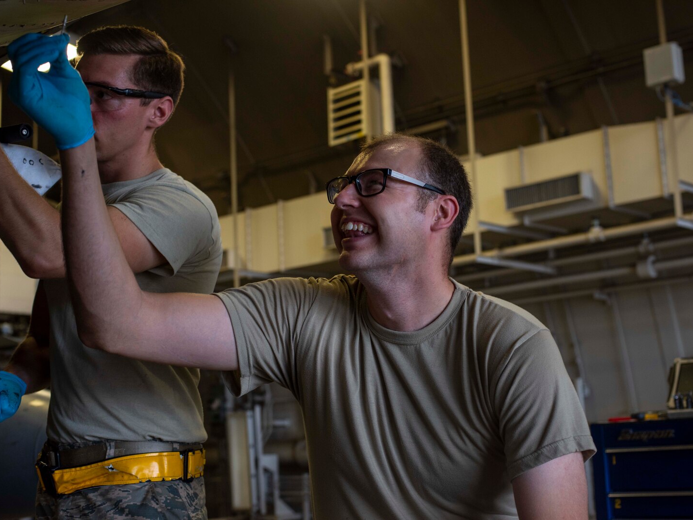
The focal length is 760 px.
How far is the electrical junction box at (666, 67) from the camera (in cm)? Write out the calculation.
Opposite edges: (664, 43), (664, 83)
Physical size ≈ 28.2 cm
Apparent size = 83 − 43 = 40 px
Distance = focal length × physical size / apparent size = 760 × 28.2 / 40 = 535.8 cm
